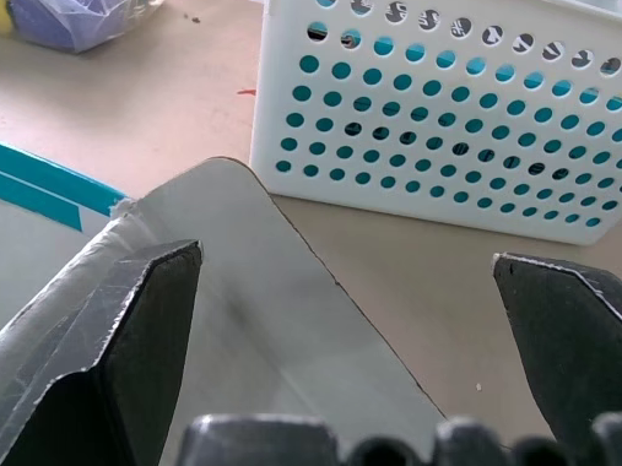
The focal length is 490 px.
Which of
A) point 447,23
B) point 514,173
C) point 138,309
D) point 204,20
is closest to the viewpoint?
point 138,309

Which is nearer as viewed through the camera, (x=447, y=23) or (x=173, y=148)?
(x=447, y=23)

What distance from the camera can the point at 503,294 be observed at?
0.101 meters

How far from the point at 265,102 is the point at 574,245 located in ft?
0.664

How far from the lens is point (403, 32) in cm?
20.0

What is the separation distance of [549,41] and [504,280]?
0.149 m

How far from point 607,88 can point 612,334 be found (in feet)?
0.644

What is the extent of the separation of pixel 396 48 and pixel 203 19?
10.47 inches

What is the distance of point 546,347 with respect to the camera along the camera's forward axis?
0.274ft

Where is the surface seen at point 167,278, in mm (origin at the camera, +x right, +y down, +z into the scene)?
(-24, 8, 80)

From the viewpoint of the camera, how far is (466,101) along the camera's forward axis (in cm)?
22.4

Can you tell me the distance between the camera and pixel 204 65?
0.353m

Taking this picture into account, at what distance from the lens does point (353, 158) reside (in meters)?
0.247

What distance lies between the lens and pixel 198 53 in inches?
14.39

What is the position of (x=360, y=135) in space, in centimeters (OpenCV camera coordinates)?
(2.4, -4.8, 23.7)

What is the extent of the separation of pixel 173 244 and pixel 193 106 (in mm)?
237

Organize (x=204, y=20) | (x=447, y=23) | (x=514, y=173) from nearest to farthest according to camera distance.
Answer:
(x=447, y=23)
(x=514, y=173)
(x=204, y=20)

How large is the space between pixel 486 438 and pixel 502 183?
9.14 inches

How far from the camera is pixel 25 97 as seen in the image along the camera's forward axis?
0.912 feet

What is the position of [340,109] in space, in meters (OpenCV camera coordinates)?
(0.014, -0.058, 0.227)

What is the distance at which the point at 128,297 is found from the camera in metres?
0.068

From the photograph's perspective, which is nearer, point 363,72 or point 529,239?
point 363,72

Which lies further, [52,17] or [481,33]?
[52,17]
